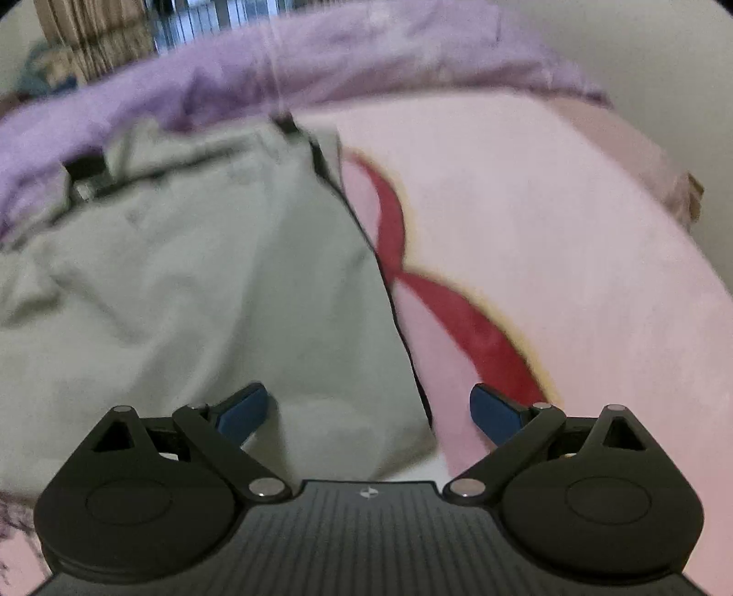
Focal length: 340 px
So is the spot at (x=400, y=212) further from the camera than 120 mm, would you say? Yes.
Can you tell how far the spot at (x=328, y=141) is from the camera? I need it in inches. Roughly 10.9 in.
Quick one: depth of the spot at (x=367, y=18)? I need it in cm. Roughly 45.5 cm.
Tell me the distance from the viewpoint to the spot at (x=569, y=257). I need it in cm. Roughly 19.9 cm.
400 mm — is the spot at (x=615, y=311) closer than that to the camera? Yes.
